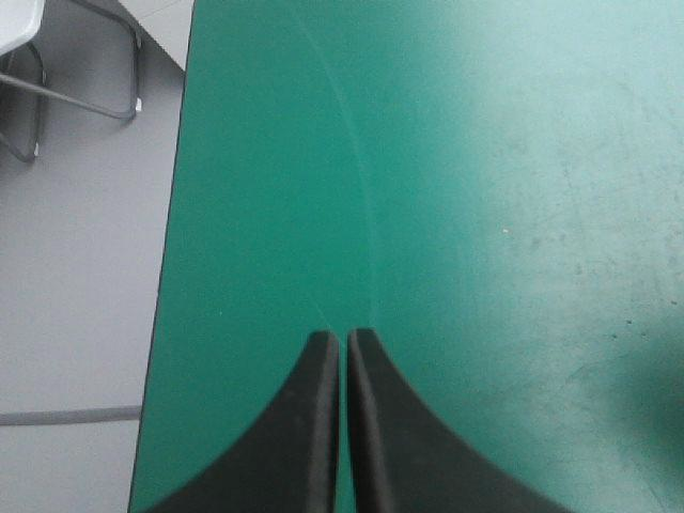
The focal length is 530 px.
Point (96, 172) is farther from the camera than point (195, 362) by 1305 mm.
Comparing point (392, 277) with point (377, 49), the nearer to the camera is point (392, 277).
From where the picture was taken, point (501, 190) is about 406 mm away.
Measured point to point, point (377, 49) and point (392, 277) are 222 mm apart.
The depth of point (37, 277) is 1668 mm.
